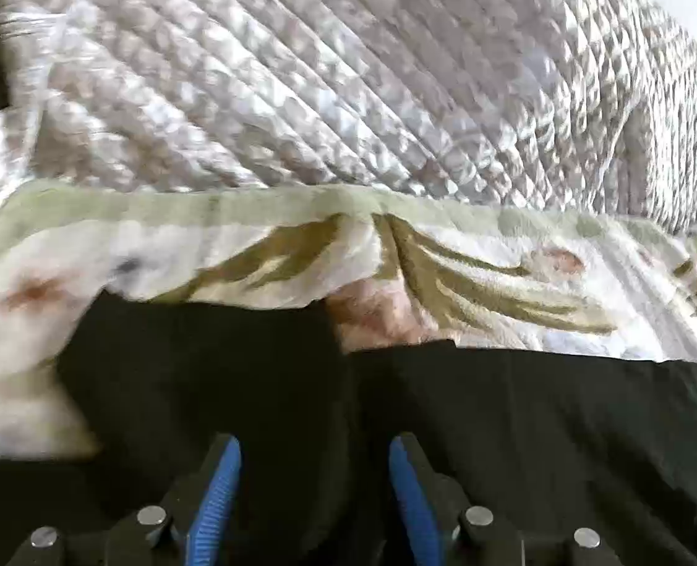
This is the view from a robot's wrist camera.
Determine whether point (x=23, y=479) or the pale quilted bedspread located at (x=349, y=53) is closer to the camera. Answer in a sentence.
Of the two, point (x=23, y=479) and the pale quilted bedspread located at (x=349, y=53), the one nearest the camera is point (x=23, y=479).
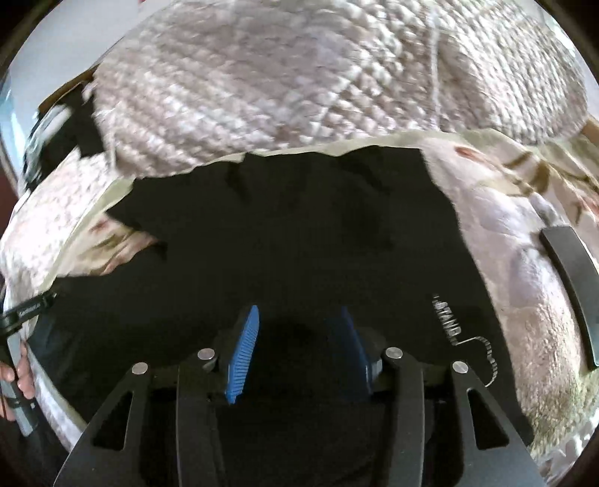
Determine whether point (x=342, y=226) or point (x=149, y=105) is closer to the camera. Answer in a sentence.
Of the two, point (x=342, y=226) and point (x=149, y=105), the one nearest the camera is point (x=342, y=226).
